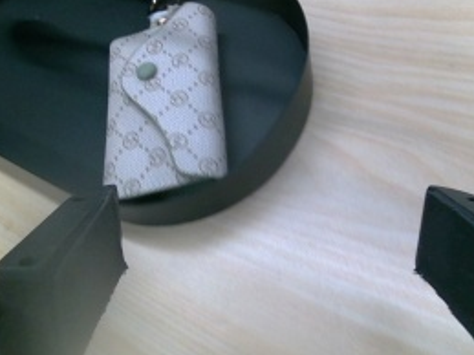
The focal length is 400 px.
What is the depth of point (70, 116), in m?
0.24
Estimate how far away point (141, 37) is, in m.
0.22
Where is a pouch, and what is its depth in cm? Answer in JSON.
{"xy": [167, 101], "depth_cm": 18.8}
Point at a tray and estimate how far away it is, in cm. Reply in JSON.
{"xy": [286, 136], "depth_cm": 17.9}
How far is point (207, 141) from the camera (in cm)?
17.8
